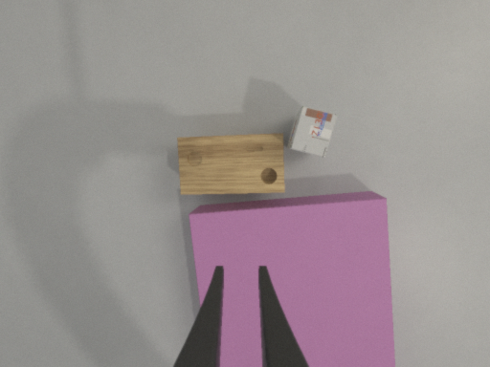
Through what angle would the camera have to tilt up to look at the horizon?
81 degrees
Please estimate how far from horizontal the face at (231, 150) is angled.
0 degrees
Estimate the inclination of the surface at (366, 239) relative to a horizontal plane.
0 degrees
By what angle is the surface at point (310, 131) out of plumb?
90 degrees
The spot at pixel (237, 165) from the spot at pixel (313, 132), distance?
0.08 metres
